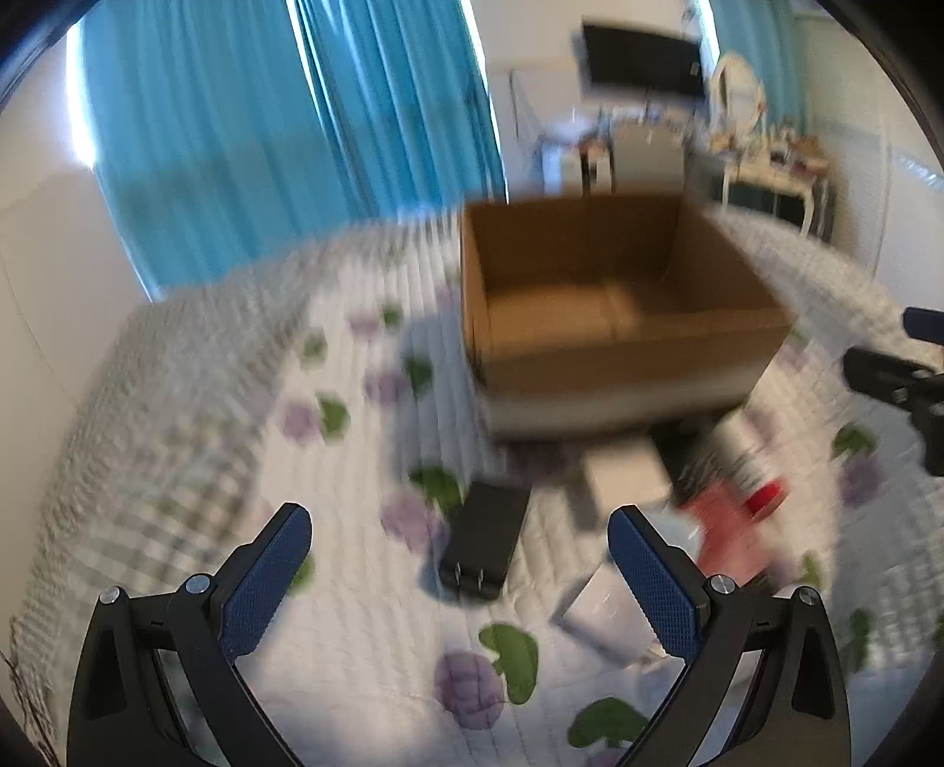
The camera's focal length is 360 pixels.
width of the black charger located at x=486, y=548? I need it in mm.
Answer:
39 millimeters
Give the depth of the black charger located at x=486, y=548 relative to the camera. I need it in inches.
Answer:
7.3 inches
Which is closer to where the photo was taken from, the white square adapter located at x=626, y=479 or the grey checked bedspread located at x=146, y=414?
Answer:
the white square adapter
